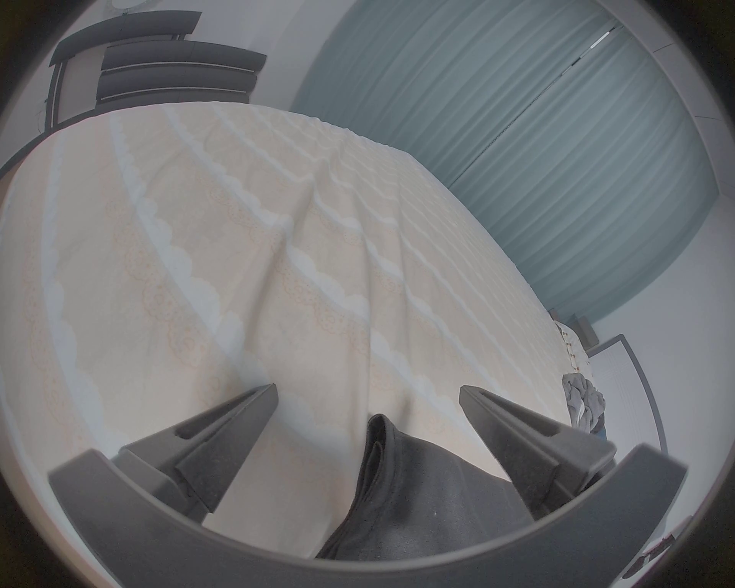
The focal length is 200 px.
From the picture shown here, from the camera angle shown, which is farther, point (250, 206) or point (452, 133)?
point (452, 133)

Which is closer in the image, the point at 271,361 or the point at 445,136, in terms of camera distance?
the point at 271,361

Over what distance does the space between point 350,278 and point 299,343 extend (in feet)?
0.224

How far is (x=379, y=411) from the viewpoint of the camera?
111 millimetres

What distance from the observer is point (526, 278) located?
4.311 feet

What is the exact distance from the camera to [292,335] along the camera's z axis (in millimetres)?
108

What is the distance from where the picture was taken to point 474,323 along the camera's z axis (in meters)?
0.245

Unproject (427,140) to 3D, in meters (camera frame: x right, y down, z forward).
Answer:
(0.439, -1.108, 1.179)

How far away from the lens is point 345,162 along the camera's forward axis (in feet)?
1.008

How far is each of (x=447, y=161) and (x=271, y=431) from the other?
1630 millimetres

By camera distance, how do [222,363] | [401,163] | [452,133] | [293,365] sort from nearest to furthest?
[222,363]
[293,365]
[401,163]
[452,133]

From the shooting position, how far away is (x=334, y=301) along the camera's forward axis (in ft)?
0.448

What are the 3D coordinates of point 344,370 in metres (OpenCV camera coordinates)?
(-0.013, 0.045, 0.114)

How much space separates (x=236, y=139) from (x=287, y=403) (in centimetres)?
28.5

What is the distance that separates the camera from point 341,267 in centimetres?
15.7

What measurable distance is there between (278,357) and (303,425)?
3.7cm

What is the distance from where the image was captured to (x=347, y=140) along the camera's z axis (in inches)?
16.34

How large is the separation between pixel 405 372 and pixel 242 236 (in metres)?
0.150

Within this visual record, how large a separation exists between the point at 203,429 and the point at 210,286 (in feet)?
0.245

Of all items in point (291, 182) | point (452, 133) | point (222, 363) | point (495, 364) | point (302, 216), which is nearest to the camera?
point (222, 363)

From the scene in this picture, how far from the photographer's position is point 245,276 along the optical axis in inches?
4.14

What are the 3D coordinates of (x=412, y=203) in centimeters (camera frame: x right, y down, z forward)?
(9.4, -18.4, 37.7)
